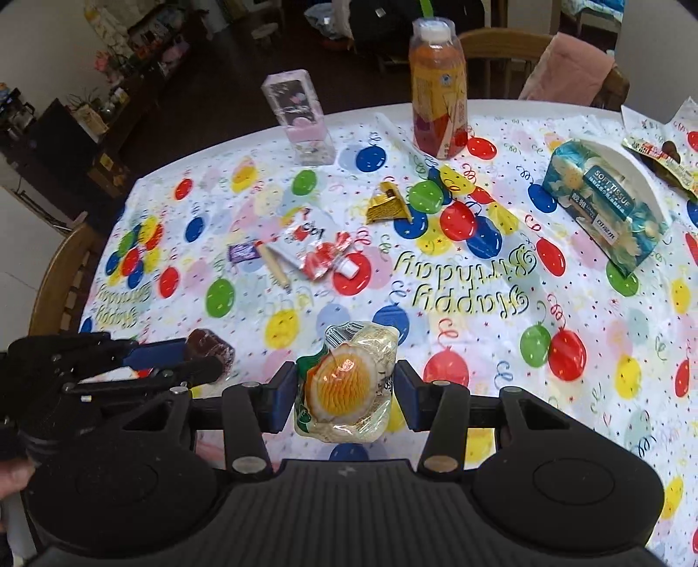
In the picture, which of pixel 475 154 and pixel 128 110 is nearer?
pixel 475 154

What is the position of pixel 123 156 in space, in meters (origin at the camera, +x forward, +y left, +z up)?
(2.071, 1.821, 1.100)

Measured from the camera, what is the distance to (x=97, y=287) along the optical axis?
46.3 cm

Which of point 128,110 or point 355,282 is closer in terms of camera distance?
point 355,282

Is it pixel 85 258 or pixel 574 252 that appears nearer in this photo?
pixel 574 252

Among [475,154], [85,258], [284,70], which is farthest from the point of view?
[284,70]

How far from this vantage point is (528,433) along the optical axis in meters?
0.061

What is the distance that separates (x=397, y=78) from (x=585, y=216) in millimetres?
1750

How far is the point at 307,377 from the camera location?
132mm

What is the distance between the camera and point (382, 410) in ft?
0.433

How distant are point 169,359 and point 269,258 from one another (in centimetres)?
19.7

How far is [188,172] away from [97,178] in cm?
195.9

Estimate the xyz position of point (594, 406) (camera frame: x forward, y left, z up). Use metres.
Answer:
(0.236, -0.245, -0.114)

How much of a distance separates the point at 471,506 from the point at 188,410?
0.071 metres

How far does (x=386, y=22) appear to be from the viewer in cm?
120.2

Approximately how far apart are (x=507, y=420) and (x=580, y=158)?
34.6 centimetres

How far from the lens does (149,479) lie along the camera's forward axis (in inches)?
1.77

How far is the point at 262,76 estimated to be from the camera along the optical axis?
2004 millimetres

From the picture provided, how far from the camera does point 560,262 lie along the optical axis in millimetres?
306

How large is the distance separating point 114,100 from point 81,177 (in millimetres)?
937

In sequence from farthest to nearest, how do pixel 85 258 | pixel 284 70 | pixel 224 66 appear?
pixel 224 66 → pixel 284 70 → pixel 85 258

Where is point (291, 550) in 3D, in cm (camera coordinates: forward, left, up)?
(3.6, 0.8, -3.8)

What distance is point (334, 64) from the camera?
183.5cm
